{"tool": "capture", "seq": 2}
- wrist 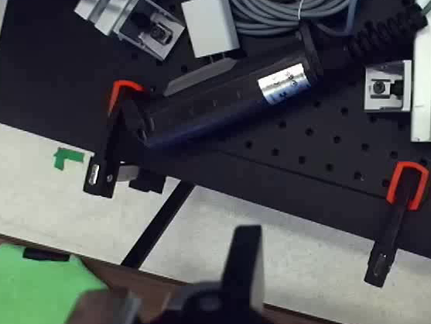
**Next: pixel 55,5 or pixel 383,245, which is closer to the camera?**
pixel 383,245

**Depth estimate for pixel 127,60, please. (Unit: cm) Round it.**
55 centimetres

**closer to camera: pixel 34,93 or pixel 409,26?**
pixel 409,26

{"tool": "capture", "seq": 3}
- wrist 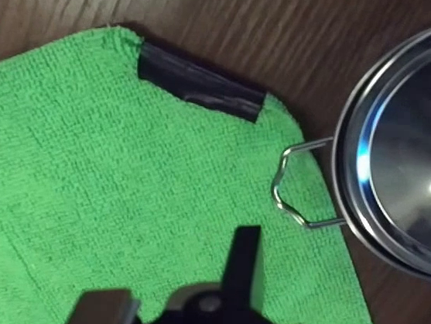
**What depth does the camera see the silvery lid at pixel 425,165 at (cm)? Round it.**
19 centimetres

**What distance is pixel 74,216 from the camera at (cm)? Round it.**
27 centimetres

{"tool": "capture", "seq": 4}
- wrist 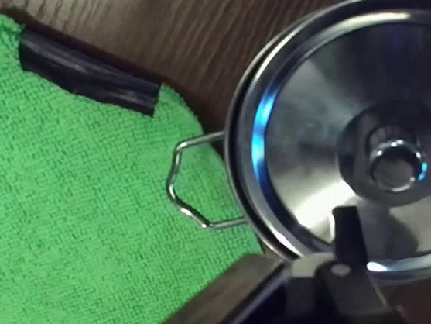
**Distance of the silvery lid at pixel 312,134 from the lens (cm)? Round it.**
18 centimetres

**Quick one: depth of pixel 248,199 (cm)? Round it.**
19 centimetres

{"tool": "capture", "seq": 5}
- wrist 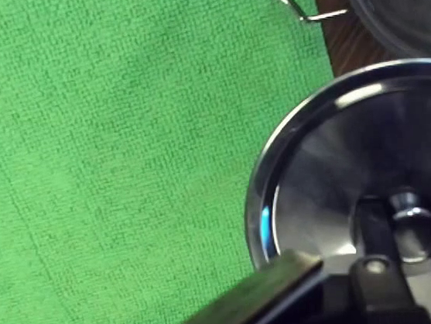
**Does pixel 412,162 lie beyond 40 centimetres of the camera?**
nope

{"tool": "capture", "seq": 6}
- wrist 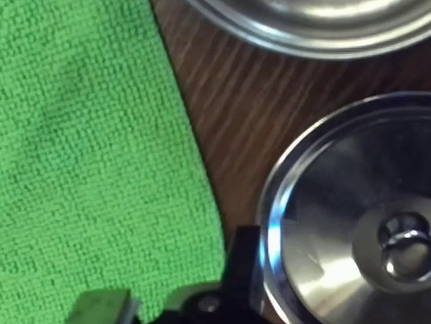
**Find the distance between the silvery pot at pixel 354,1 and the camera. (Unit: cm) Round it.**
15 centimetres

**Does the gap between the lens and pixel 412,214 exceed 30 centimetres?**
nope

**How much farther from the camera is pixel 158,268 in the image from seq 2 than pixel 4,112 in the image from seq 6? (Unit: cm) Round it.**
111 centimetres

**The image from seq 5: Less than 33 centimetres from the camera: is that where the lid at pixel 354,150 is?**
yep

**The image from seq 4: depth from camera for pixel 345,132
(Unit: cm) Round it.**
17 centimetres

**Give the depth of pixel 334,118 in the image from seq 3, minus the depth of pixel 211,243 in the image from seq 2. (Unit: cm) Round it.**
-104 centimetres

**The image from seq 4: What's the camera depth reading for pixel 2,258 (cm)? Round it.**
26 centimetres

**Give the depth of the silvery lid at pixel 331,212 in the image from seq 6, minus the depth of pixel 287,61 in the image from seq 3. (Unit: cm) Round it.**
-4 centimetres

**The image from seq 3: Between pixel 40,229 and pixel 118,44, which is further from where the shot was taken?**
pixel 40,229

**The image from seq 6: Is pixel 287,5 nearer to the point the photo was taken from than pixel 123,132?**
yep

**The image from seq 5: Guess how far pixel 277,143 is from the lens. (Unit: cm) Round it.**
17 centimetres

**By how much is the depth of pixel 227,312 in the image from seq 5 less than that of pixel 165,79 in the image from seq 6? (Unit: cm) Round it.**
7 centimetres

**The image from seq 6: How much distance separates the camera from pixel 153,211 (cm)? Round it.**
19 centimetres

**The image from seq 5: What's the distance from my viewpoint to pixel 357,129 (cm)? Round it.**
17 centimetres

